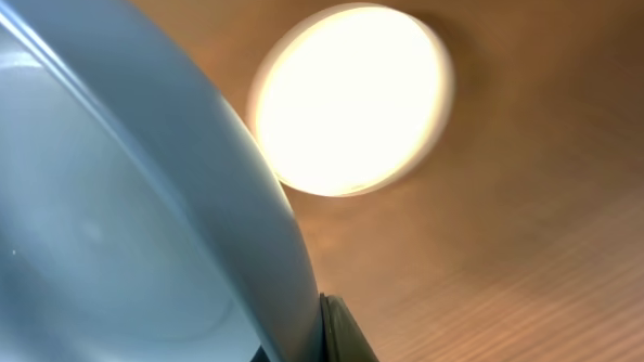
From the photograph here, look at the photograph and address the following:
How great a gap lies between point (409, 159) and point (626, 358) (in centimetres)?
22.2

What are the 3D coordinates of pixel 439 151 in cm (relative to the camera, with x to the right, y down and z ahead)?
(11.5, -2.9, 34.4)

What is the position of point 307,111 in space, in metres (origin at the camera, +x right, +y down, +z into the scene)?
(-0.017, -0.080, 0.405)

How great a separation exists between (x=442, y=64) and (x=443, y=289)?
22.6 cm

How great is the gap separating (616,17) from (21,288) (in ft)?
1.490

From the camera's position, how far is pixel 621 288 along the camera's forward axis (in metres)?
0.256

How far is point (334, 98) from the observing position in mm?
396

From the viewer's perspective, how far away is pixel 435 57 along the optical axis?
1.196 ft

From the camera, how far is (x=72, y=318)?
14.3 centimetres

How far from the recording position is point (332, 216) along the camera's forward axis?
1.241ft

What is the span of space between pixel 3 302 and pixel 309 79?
33.3 centimetres

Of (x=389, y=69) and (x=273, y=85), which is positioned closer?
(x=389, y=69)

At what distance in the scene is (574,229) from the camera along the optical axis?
0.278 m

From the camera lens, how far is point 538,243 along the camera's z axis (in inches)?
11.28

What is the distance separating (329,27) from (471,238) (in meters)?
0.273

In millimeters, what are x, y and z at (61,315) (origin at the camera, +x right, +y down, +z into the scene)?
(-107, 55, 143)

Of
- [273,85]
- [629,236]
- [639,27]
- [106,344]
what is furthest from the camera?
[273,85]

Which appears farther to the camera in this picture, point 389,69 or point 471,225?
point 389,69

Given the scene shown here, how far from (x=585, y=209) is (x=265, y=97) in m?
0.334

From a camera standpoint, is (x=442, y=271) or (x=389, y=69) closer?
(x=442, y=271)

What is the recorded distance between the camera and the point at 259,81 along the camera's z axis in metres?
0.483

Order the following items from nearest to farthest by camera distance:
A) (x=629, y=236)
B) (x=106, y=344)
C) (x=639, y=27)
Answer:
(x=106, y=344) < (x=629, y=236) < (x=639, y=27)

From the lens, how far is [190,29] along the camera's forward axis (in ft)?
1.753
